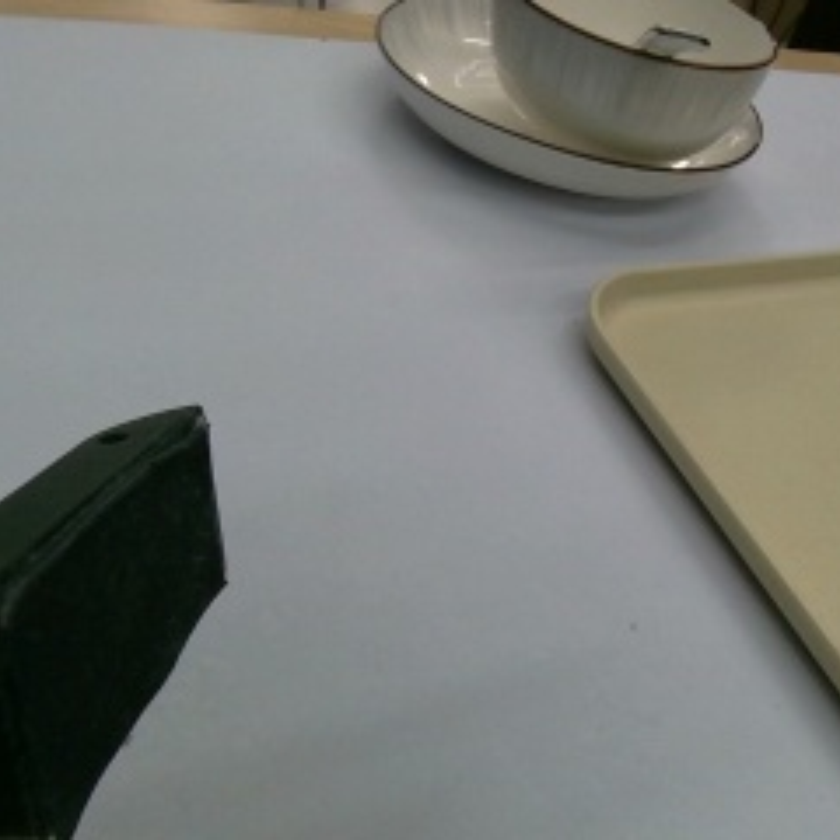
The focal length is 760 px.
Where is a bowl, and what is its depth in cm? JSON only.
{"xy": [642, 71], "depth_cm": 26.3}
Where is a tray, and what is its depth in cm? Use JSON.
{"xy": [820, 376], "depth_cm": 26.9}
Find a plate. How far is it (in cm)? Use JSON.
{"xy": [439, 64], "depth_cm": 36.1}
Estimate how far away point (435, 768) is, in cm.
15.0
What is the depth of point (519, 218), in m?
0.303
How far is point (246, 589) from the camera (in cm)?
16.8
